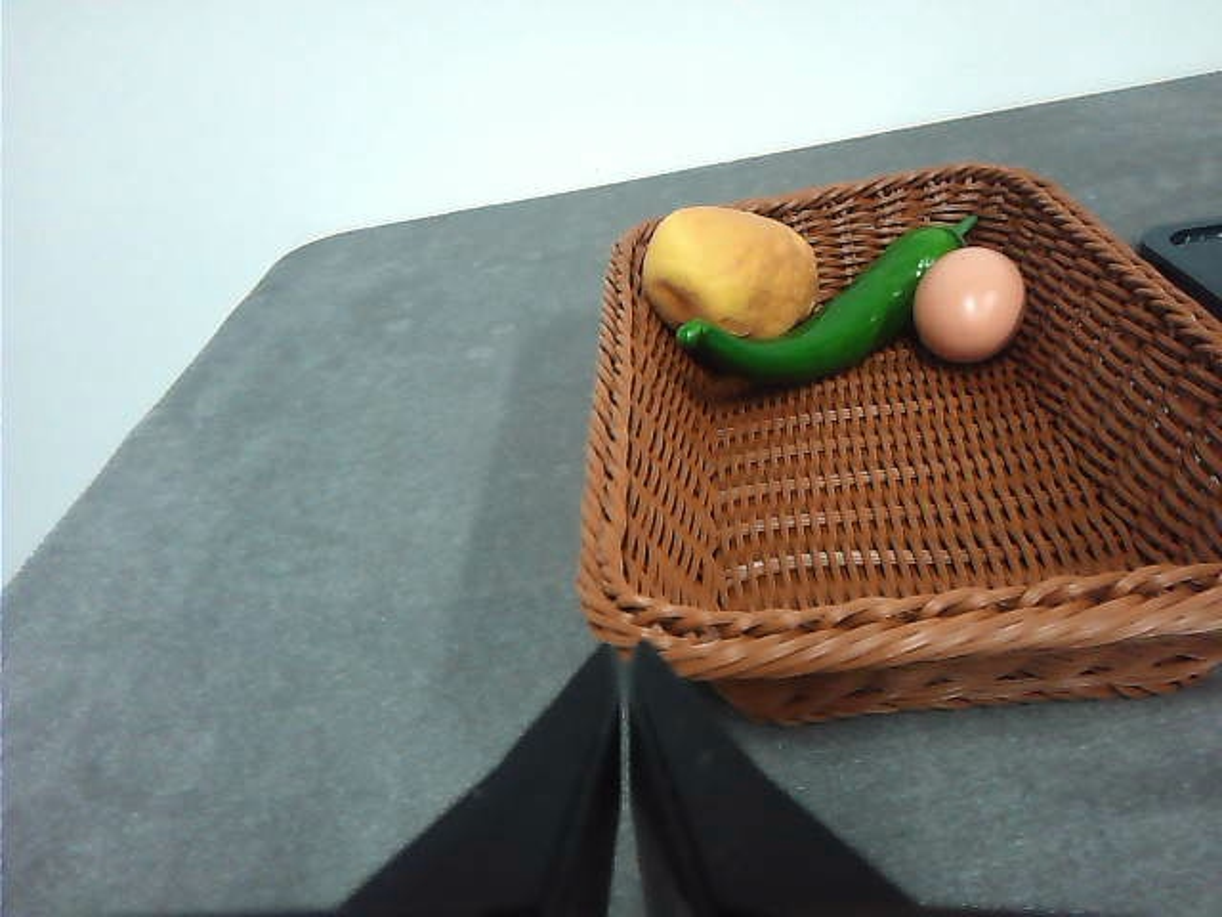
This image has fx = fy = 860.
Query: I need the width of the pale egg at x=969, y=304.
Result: 42 mm
